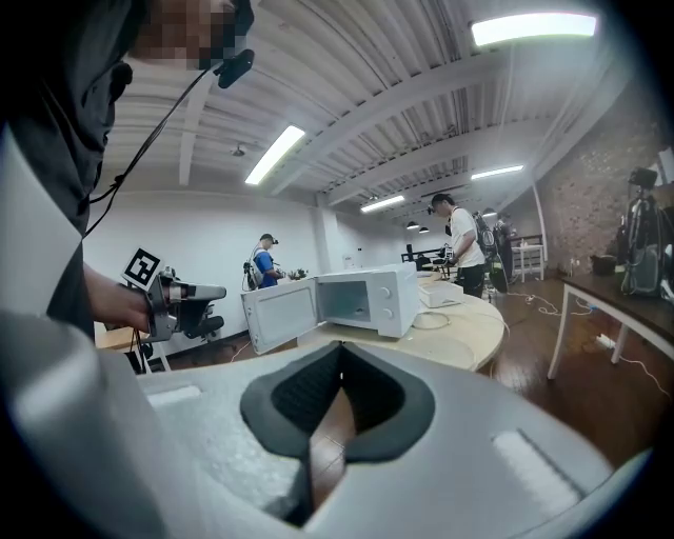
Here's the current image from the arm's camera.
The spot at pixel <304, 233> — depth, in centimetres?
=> 343.4 cm
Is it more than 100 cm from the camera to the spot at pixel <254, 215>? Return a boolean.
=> true
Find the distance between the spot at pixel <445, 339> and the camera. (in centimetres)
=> 43.6 cm
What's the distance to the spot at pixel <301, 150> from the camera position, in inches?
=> 79.5 in
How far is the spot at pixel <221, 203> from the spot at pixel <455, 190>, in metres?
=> 5.203 m
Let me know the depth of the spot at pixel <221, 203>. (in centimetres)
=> 215.2 cm
